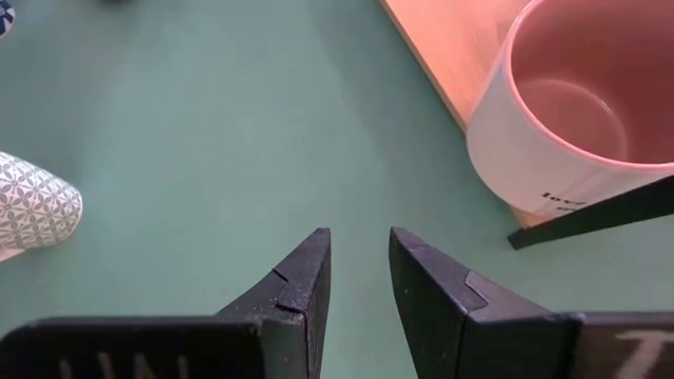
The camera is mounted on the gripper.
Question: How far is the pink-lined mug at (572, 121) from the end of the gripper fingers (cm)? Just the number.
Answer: 18.5

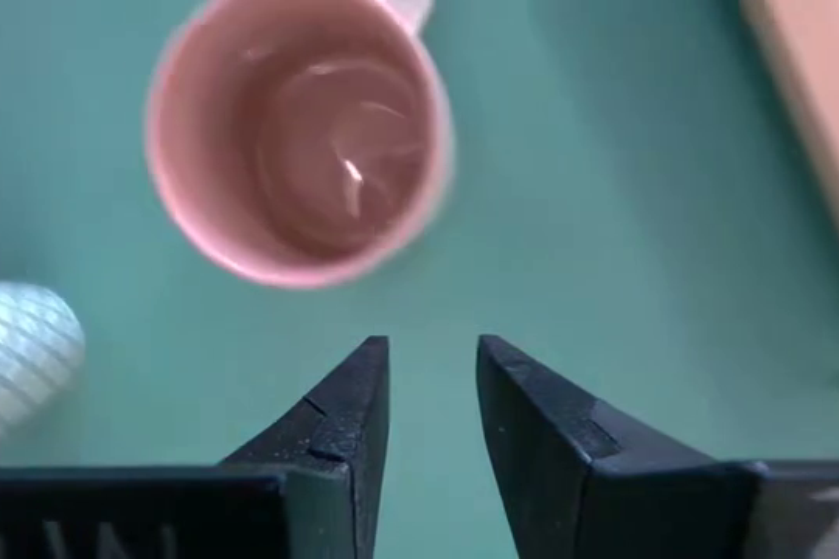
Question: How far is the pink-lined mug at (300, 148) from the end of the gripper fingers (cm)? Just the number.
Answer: 16.0

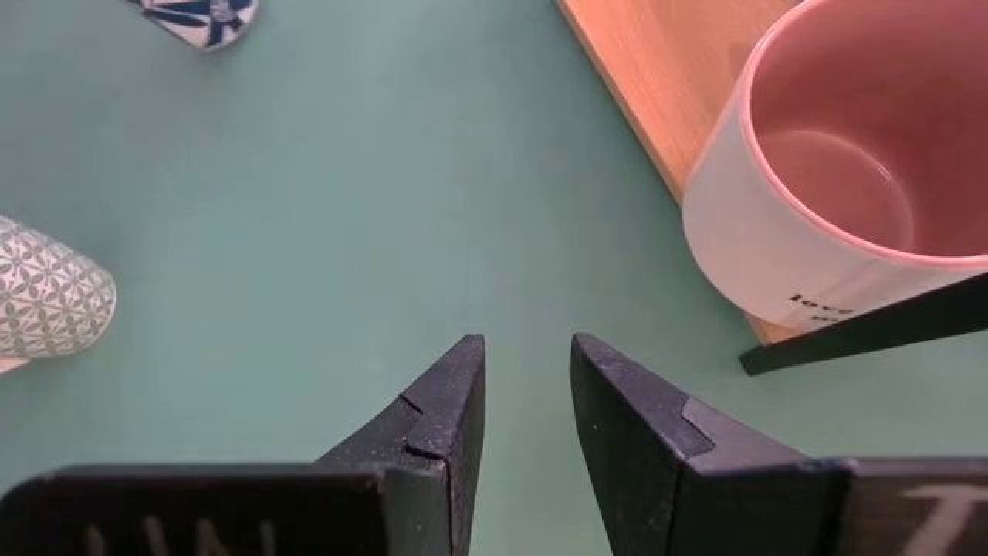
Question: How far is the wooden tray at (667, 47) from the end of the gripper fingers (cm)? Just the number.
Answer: 23.3

